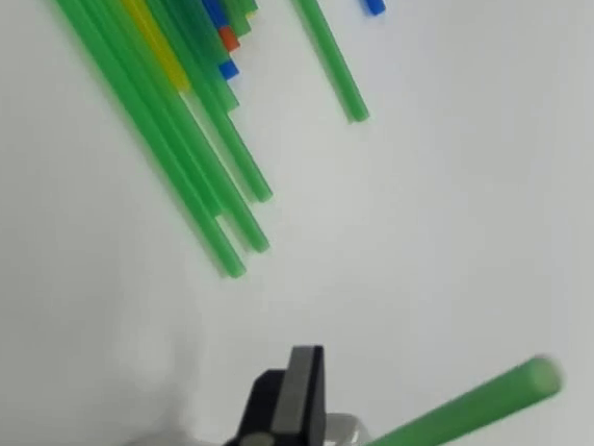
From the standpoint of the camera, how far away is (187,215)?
331 millimetres

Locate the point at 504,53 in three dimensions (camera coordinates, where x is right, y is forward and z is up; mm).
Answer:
(134, 459, 109)

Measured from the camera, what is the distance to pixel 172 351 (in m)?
0.329

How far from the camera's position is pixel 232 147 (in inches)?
13.39

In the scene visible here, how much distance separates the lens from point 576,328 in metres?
0.524

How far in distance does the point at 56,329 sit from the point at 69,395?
28 millimetres

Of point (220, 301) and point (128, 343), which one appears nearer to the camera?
point (128, 343)

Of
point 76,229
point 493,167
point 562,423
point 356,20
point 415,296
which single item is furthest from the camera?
point 562,423

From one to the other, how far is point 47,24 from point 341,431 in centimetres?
19.8

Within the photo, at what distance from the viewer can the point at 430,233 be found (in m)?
0.425

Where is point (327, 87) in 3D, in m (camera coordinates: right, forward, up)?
(0.017, 0.375, 0.069)

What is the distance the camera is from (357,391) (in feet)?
1.294

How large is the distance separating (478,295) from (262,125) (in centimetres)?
19.2

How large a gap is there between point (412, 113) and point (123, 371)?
0.214m

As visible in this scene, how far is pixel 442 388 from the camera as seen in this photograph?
17.14 inches

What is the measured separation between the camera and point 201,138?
33.0 centimetres

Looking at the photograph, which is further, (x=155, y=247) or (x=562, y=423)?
(x=562, y=423)

